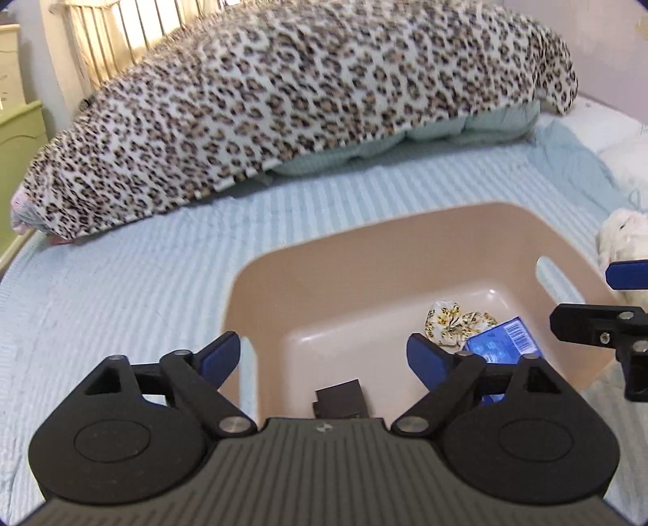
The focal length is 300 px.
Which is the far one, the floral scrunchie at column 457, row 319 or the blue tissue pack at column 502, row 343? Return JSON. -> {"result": "floral scrunchie"}
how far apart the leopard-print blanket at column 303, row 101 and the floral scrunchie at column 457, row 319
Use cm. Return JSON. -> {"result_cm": 42.1}
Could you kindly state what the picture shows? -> The picture shows a gripper positioned at a beige tub that holds several small objects and sits on a bed.
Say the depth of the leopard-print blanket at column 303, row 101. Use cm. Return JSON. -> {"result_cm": 46.9}
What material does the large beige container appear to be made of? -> The container appears to be made of smooth plastic.
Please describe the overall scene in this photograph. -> A beige plastic tub containing a few small items rests on a bed with a pale blue striped cover. A rolled or bunched animal-print covering lies across the bed behind it. Black gripper parts with dark blue pads occupy the foreground.
